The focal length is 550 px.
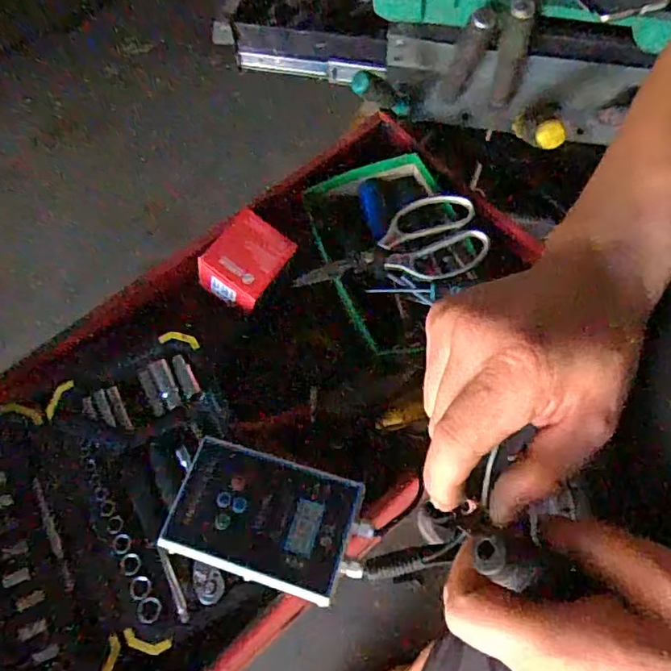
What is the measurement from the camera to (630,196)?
0.867ft

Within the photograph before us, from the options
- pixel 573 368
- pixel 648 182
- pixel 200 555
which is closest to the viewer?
pixel 573 368

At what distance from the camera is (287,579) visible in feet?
1.371

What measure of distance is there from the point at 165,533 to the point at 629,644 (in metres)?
0.346

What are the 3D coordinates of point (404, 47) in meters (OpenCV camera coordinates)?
(0.083, -0.344, 0.663)

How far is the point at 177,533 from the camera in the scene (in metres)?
0.438

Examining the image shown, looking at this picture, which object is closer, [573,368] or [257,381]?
[573,368]

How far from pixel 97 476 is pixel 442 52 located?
0.597m

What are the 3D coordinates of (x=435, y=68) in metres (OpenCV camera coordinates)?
(0.123, -0.327, 0.678)

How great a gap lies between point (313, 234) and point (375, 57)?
337mm

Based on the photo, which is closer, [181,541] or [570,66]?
[181,541]

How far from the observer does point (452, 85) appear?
0.644 meters

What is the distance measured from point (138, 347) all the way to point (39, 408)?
10.4cm

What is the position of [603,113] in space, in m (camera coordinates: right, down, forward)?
(0.308, -0.255, 0.636)

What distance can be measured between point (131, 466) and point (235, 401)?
0.111 meters

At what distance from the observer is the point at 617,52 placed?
613 mm

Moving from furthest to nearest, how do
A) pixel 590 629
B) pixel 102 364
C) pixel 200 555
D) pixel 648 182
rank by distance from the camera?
pixel 102 364
pixel 200 555
pixel 648 182
pixel 590 629

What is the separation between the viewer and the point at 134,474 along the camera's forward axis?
500 mm

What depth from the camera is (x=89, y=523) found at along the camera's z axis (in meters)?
0.485

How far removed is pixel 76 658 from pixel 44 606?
1.95 inches

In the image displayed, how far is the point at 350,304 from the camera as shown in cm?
58.5

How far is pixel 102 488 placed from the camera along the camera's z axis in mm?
493

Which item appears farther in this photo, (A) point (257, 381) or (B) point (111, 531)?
(A) point (257, 381)
